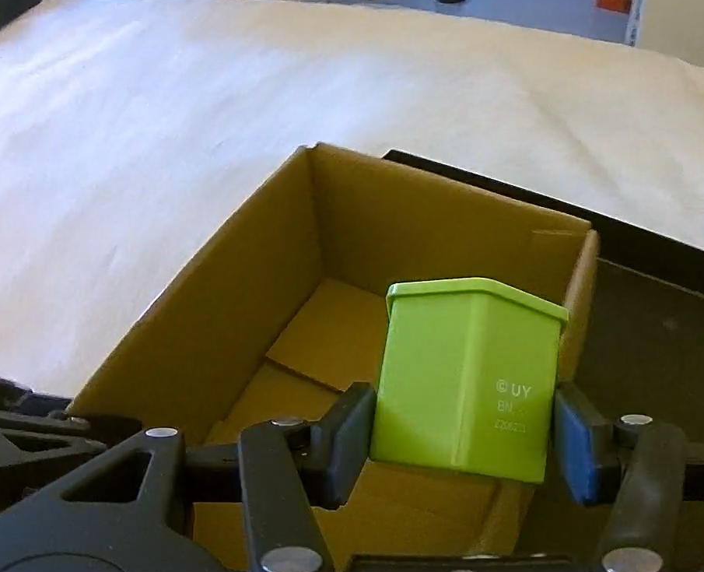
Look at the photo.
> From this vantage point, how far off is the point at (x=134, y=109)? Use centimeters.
58.4 cm
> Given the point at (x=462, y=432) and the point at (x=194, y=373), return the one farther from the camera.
the point at (x=194, y=373)
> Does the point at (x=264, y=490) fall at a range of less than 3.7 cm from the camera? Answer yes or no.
no
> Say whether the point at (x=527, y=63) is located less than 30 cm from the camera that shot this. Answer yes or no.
no
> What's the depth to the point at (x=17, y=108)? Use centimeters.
64.2 cm
